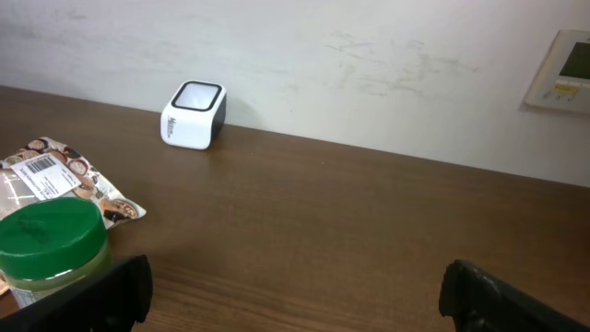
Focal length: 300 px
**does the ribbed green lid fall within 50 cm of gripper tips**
yes

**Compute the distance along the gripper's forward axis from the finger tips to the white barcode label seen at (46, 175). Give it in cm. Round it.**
approximately 23 cm

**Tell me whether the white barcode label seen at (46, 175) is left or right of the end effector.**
left

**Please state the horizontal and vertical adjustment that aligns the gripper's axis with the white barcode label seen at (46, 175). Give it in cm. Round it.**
left 28 cm, down 8 cm

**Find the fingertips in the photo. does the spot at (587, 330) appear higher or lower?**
lower

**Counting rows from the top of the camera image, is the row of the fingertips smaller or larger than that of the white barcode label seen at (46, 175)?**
larger

